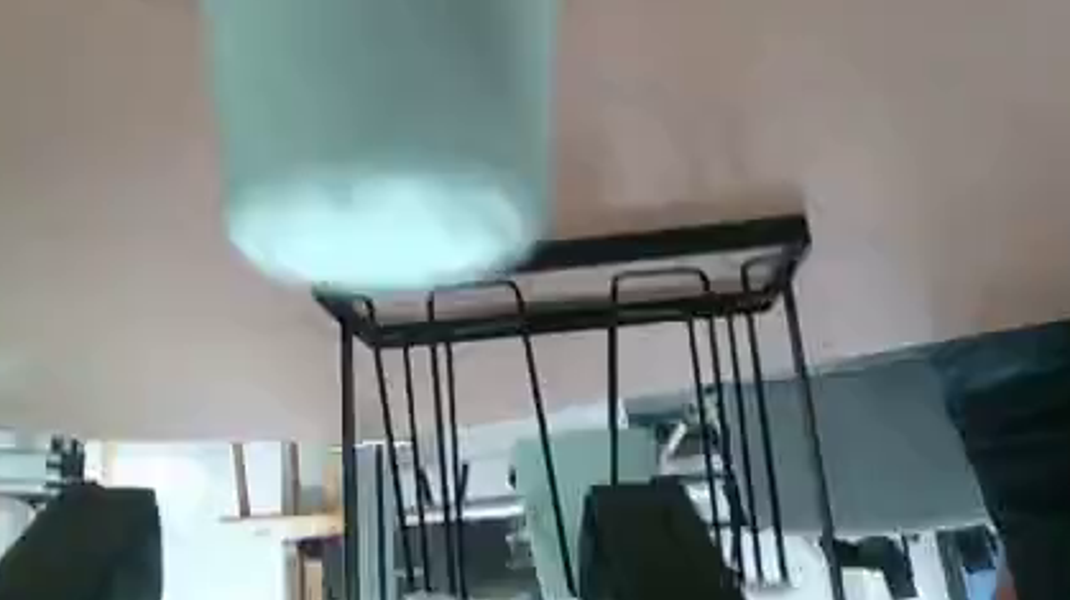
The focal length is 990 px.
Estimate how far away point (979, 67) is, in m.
0.305
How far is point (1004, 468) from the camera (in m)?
0.757
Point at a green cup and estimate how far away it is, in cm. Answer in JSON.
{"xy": [371, 1], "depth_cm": 15.9}
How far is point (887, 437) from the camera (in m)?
1.377
